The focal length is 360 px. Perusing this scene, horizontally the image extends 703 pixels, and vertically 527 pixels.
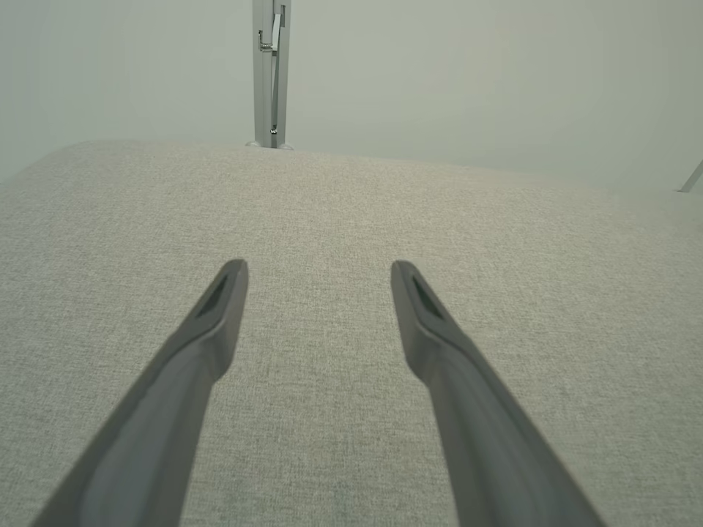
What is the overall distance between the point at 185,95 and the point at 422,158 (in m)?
0.49

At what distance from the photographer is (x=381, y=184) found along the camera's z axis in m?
0.37

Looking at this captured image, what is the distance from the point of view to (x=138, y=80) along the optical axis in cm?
59.9

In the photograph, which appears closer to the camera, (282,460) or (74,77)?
(282,460)

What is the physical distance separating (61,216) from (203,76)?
46.4 cm

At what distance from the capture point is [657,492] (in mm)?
190

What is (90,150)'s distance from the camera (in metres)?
0.37

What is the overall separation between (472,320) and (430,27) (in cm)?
58.0

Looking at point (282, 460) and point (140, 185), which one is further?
point (140, 185)

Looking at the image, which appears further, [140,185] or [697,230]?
[697,230]

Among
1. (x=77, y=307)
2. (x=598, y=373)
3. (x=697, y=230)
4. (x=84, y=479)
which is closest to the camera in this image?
(x=84, y=479)

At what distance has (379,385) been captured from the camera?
0.20 m

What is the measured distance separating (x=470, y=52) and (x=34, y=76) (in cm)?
80.3

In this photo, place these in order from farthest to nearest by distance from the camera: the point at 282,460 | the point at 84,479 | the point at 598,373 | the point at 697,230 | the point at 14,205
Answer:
the point at 697,230 > the point at 14,205 > the point at 598,373 > the point at 282,460 > the point at 84,479

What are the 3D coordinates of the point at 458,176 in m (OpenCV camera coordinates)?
(0.122, -0.101, 0.423)

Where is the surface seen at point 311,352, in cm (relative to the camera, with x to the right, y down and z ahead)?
(-2.3, 5.1, 20.6)

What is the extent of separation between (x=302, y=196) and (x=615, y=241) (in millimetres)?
285

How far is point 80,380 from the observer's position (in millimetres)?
173

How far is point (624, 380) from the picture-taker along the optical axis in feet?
0.75

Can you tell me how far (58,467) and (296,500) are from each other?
0.366ft

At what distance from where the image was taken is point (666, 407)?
8.73 inches

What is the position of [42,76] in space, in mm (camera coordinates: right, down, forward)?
(-575, -351, 571)

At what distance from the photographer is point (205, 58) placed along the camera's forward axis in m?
0.59
